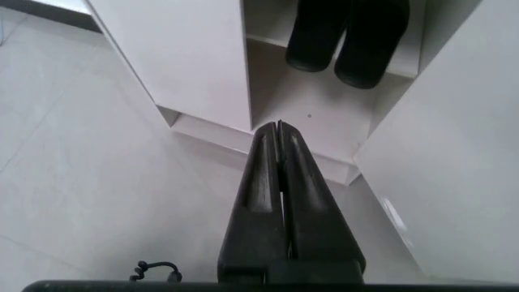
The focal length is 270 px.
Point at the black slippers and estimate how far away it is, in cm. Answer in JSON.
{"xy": [316, 36], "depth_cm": 45.4}
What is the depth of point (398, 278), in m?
0.623
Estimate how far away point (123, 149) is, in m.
0.807
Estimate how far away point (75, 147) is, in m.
0.820
